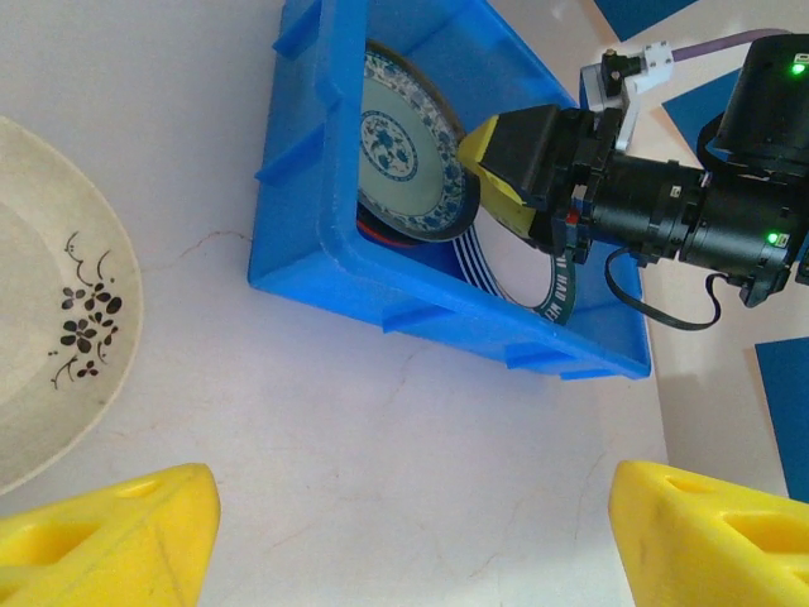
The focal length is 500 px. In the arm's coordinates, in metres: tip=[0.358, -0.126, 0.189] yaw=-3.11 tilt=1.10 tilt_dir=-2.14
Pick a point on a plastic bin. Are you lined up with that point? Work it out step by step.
Plastic bin: at (310, 258)
Spot straight below the gripper: (103, 496)
Gap right in the image ≈ 0.045 m
Gap up in the image ≈ 0.101 m
Image right, in the arm's axes = (cos(yaw), sin(yaw)) = (cos(-3.11), sin(-3.11)) = (-1.000, -0.032)
Image up, in the arm's axes = (-sin(yaw), cos(yaw)) = (0.032, -1.000)
Move = gap right * image right + gap up * image up = 0.045 * (-1.000, -0.032) + 0.101 * (0.032, -1.000) = (-0.042, -0.102) m
New position = tip + move = (0.358, -0.126) + (-0.042, -0.102) = (0.316, -0.228) m
Length of the move = sqrt((-0.042)^2 + (-0.102)^2) = 0.110 m
Lined up (within 0.02 m)? 0.110 >= 0.02, so no
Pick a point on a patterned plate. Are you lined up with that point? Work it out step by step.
Patterned plate: at (417, 186)
Spot straight below the gripper: (103, 496)
Gap right in the image ≈ 0.153 m
Gap up in the image ≈ 0.206 m
Image right, in the arm's axes = (cos(yaw), sin(yaw)) = (cos(-3.11), sin(-3.11)) = (-1.000, -0.032)
Image up, in the arm's axes = (-sin(yaw), cos(yaw)) = (0.032, -1.000)
Move = gap right * image right + gap up * image up = 0.153 * (-1.000, -0.032) + 0.206 * (0.032, -1.000) = (-0.146, -0.211) m
New position = tip + move = (0.358, -0.126) + (-0.146, -0.211) = (0.212, -0.337) m
Length of the move = sqrt((-0.146)^2 + (-0.211)^2) = 0.257 m
Lined up (within 0.02 m)? 0.257 >= 0.02, so no
